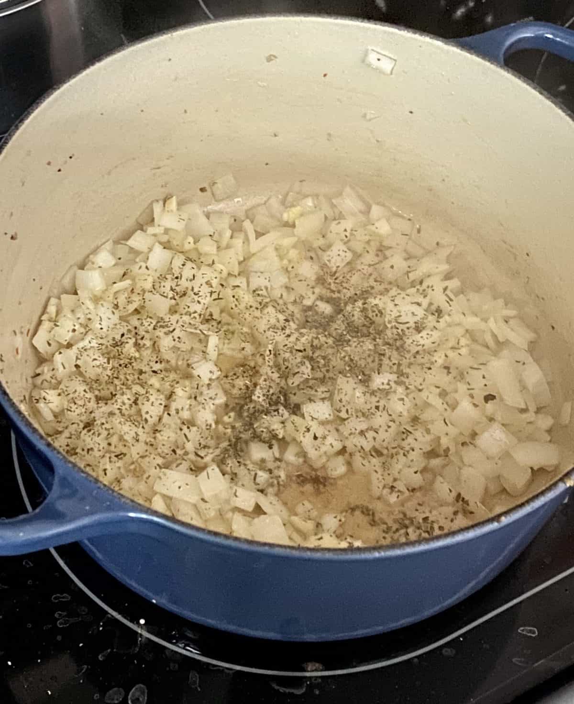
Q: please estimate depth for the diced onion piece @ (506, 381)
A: 0.412 m from the camera.
